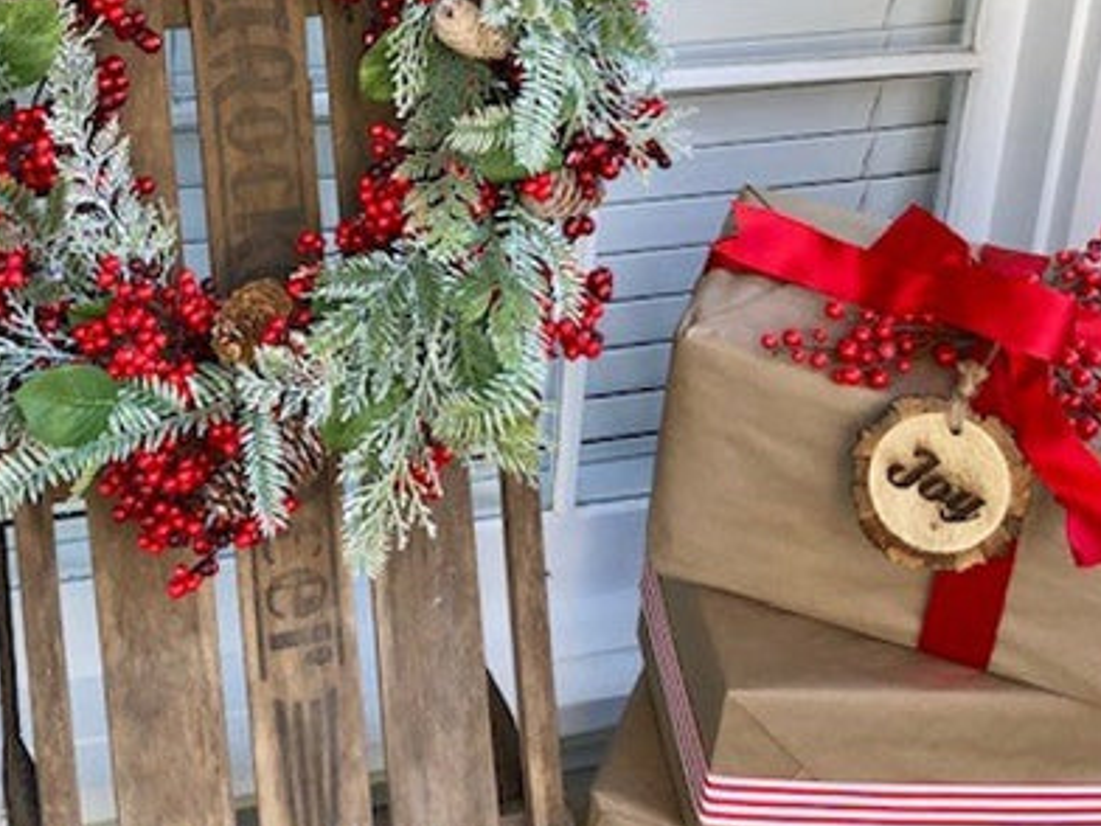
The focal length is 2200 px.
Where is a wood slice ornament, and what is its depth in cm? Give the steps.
Position in the image: (939, 481)
Edges: (925, 397), (953, 568)
Span in pixels = √((953 - 925)² + (568 - 397)²) = 173 px
Physical span ≈ 9.4 cm
Distance from the camera = focal length · physical span / span in pixels = 2200 · 9.4 / 173 = 119.5 cm
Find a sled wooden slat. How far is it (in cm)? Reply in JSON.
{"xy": [428, 692], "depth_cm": 123.9}
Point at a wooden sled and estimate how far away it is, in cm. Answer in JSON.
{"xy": [251, 226], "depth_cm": 117.3}
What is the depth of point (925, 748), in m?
1.215
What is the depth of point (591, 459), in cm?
163.2
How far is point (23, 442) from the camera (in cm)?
108.3
